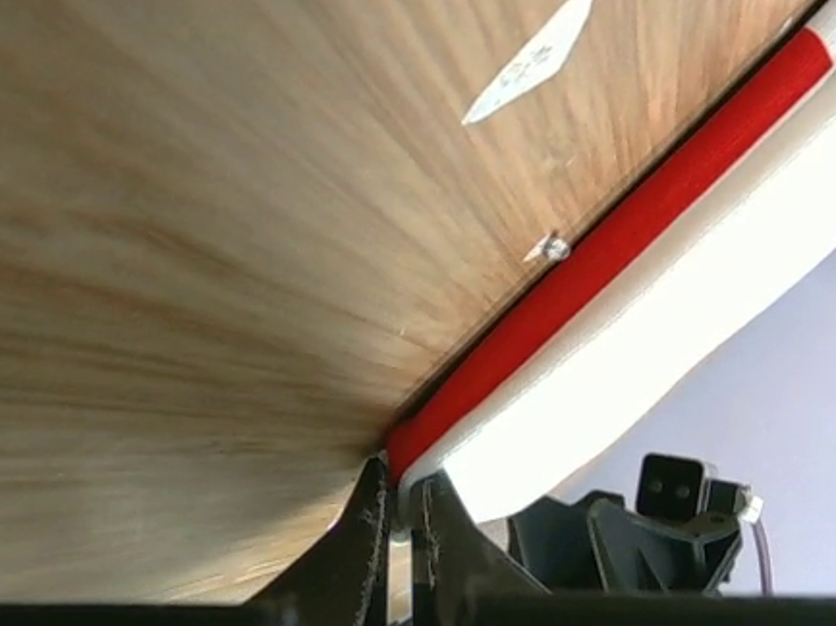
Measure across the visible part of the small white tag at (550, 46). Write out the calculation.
Physical size ≈ 1.5 cm
Edge pixels: (484, 118), (591, 4)
Size in pixels = √((591 - 484)² + (118 - 4)²) = 156 px
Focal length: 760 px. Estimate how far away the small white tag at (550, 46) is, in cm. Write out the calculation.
Depth = focal length × physical size / size in pixels = 760 × 1.5 / 156 = 7.3 cm
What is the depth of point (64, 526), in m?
0.08
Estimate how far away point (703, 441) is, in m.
0.80
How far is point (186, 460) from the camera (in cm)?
8.8
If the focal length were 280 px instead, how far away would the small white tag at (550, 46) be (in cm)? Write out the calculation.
Depth = focal length × physical size / size in pixels = 280 × 1.5 / 156 = 2.7 cm
